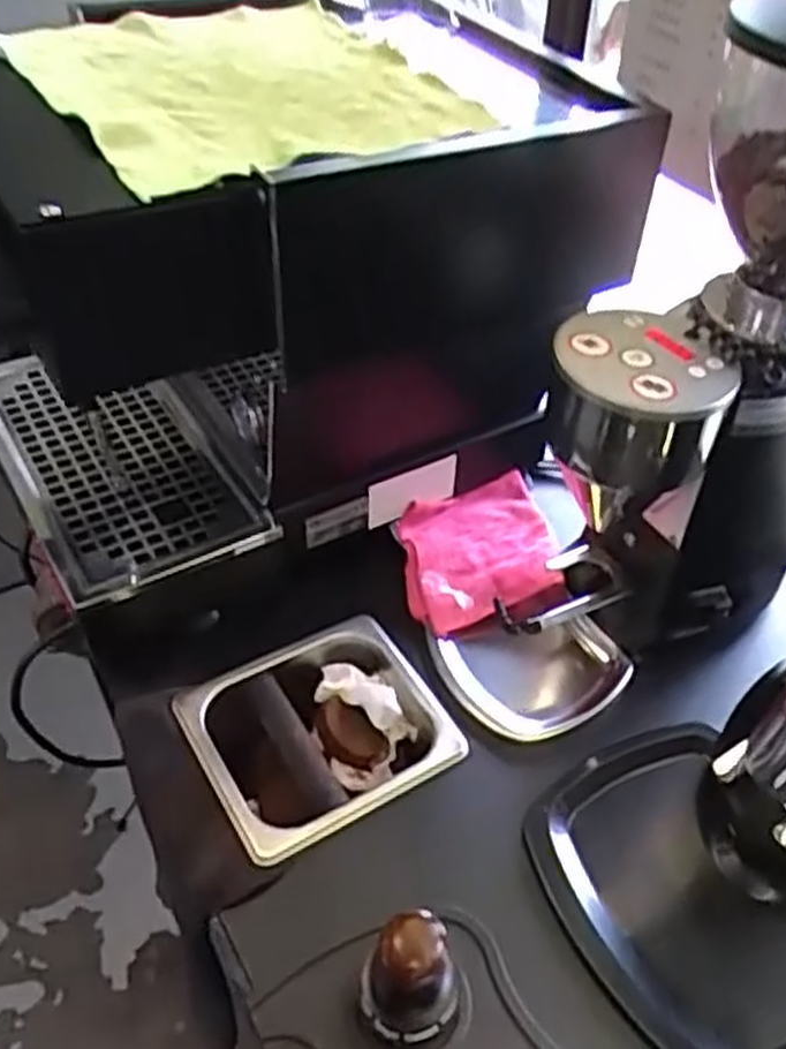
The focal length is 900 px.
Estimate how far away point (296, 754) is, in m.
0.669
